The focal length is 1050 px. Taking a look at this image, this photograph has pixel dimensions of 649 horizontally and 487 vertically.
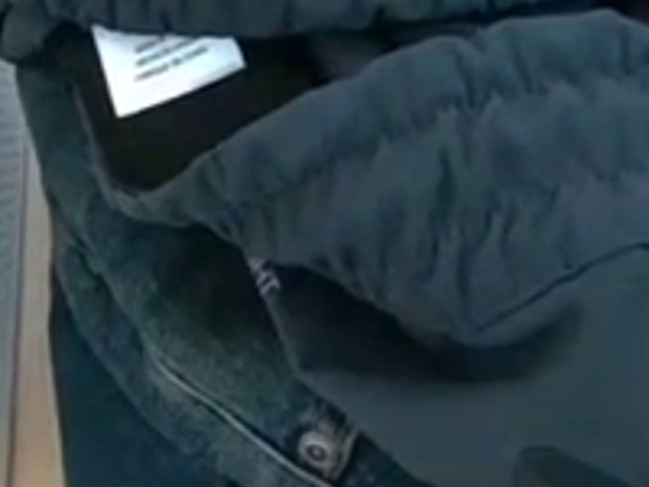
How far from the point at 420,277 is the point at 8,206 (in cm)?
22.5

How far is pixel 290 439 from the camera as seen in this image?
0.736ft

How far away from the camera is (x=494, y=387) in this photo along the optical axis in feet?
0.576

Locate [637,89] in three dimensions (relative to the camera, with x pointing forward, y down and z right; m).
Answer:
(0.183, -0.026, 0.052)

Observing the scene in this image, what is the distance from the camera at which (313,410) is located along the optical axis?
8.71 inches

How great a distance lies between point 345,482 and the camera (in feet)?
0.730

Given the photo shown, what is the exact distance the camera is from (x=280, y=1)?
0.709ft

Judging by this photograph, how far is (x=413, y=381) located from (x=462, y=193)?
0.034 m

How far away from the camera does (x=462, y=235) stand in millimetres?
175

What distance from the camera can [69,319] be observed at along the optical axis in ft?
0.902

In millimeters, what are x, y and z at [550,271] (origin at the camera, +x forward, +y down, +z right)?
(169, 5, 35)

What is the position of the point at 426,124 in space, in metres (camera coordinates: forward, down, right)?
(0.179, -0.019, 0.017)

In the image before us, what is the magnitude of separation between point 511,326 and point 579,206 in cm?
2.2

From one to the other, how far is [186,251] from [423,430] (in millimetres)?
77

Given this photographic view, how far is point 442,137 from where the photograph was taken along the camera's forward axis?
0.178 metres

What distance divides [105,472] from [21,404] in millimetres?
97

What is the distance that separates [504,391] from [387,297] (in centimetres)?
2.5

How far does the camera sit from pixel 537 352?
0.171 metres
